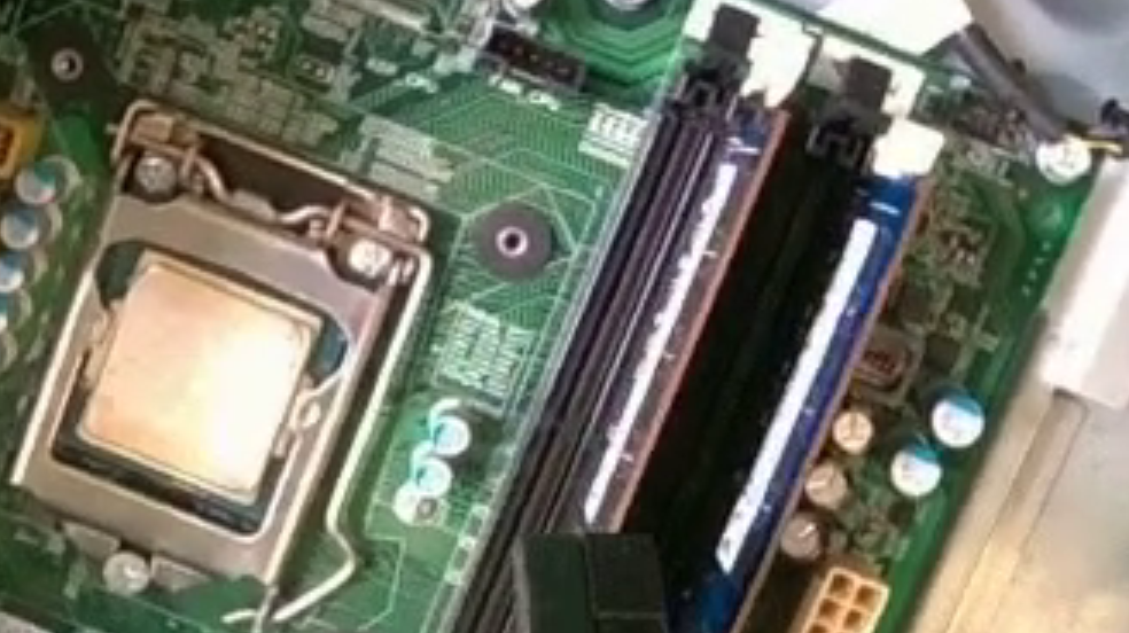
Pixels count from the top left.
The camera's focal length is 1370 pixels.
Prompt: Need depth of the bare processor socket from the camera.
Response: 21.2cm

Prompt: how wide the bare processor socket is?
Response: 5.1cm

